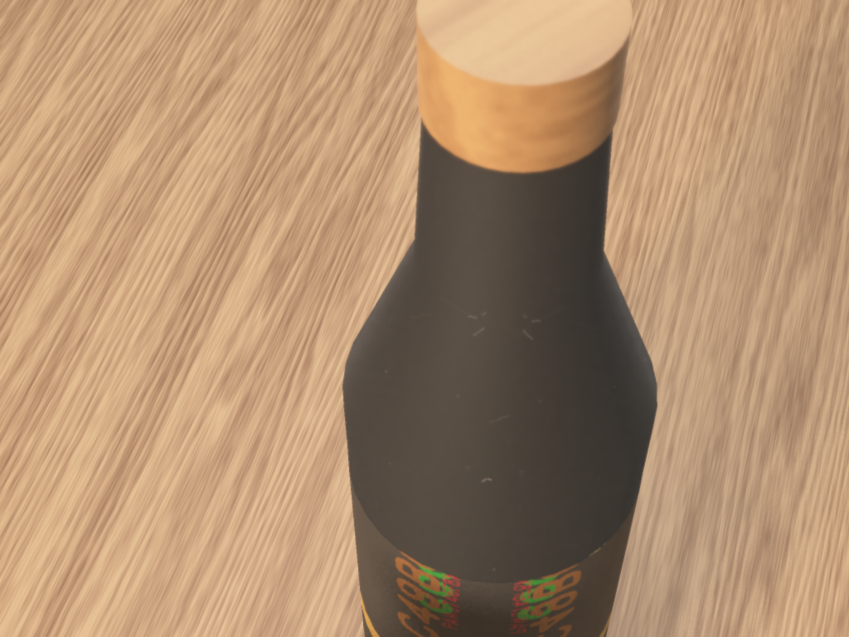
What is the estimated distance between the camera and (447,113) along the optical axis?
20.2cm

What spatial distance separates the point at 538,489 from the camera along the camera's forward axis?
0.253 m

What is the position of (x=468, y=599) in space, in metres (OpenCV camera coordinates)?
(0.009, 0.055, 0.282)

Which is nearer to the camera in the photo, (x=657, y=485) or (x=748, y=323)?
(x=657, y=485)

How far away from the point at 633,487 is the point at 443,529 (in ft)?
0.128

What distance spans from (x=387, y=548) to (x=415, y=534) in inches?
0.63

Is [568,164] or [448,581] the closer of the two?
[568,164]

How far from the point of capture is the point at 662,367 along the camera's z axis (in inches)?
17.51

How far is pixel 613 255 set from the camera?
472mm

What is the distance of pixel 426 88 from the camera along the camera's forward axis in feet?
0.669

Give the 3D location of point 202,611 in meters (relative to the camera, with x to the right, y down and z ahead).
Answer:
(-0.061, 0.081, 0.397)

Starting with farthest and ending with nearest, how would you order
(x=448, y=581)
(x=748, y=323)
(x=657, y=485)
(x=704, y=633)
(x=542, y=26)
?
(x=748, y=323), (x=657, y=485), (x=704, y=633), (x=448, y=581), (x=542, y=26)

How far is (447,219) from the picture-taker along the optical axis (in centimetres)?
22.0

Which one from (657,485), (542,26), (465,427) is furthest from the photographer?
(657,485)

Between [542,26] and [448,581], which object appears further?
[448,581]

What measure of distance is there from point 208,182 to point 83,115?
0.187ft

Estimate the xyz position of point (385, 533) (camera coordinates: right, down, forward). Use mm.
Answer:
(-7, 42, 280)

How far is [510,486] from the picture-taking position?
0.252 meters

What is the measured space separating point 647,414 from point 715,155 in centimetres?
25.1

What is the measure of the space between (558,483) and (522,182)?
67 millimetres

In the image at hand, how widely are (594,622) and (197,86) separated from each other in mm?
281

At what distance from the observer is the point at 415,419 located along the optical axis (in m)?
0.251

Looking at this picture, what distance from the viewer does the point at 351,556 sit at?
406mm
